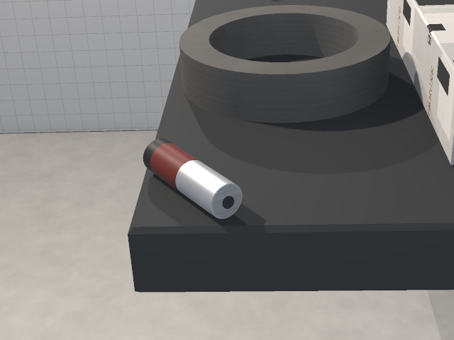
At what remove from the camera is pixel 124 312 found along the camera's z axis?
1.60m

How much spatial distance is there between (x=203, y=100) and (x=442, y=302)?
1.31 meters

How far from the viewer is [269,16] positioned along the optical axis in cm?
43.7

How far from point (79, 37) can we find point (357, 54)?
6.325ft

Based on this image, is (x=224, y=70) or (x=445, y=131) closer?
(x=445, y=131)

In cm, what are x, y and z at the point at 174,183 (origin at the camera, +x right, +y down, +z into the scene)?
(-2.1, 0.5, 30.9)

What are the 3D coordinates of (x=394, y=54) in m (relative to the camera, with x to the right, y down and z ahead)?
(0.093, -0.064, 0.440)

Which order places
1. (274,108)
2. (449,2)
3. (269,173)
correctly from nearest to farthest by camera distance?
(269,173) < (274,108) < (449,2)

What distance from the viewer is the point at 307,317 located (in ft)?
5.10

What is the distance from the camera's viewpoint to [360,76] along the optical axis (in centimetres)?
36.9

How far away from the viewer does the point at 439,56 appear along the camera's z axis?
339 millimetres

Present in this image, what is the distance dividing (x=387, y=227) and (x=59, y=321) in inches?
54.36

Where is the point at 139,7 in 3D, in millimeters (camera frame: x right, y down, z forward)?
(-239, -443, 2168)

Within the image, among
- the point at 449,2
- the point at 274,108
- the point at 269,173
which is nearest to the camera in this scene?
the point at 269,173

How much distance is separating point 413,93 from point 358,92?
35 millimetres

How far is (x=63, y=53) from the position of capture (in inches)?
88.26

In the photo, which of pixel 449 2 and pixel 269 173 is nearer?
pixel 269 173

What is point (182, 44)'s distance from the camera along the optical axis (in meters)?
0.40

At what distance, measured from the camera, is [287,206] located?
11.88 inches

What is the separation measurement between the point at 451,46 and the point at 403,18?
0.300 ft

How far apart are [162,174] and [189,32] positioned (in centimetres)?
12.3

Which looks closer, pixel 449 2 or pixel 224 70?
pixel 224 70

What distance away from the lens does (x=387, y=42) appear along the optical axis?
1.268ft
